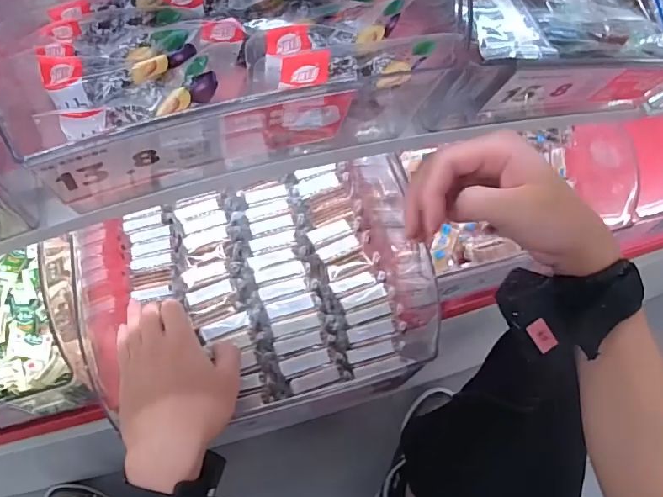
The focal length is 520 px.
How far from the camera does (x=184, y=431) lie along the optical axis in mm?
292

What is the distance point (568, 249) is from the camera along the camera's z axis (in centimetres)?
27.7

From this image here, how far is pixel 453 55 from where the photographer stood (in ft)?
0.901

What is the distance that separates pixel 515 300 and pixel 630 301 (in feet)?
0.245

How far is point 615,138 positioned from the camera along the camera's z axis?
1.796 feet

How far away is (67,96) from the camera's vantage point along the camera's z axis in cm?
25.1

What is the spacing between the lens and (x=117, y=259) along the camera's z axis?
0.466 meters

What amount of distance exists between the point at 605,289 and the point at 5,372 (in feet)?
1.597

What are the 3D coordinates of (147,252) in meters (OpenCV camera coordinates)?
(-0.175, 0.002, 0.472)

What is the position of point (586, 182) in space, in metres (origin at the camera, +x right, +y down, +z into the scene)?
(0.289, -0.081, 0.535)

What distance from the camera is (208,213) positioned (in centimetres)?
46.5

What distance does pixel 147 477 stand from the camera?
0.281m

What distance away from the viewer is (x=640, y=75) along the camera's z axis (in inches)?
12.86

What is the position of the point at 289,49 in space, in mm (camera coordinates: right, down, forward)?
(-21, -103, 252)
